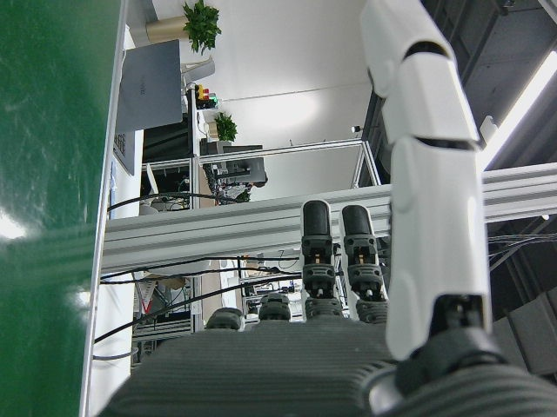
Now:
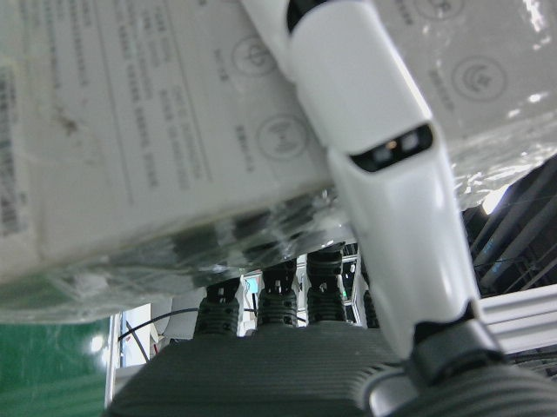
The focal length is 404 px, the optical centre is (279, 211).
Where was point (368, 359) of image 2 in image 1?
on the gripper
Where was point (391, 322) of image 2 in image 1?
on the gripper
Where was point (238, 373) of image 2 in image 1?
on the gripper
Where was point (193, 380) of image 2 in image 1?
on the gripper
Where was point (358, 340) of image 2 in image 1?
on the gripper
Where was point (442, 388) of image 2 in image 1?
on the gripper
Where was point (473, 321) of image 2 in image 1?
on the gripper
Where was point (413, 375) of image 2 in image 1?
on the gripper
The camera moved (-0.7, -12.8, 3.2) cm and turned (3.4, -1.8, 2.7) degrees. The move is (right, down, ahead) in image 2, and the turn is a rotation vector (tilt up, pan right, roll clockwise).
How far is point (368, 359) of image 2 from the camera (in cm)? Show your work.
Same point in image 1: it moves with the camera, so can't triangulate
Depth by eye ≈ 9.8 cm
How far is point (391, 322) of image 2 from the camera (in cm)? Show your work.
Same point in image 1: it moves with the camera, so can't triangulate
Depth by eye ≈ 8.3 cm
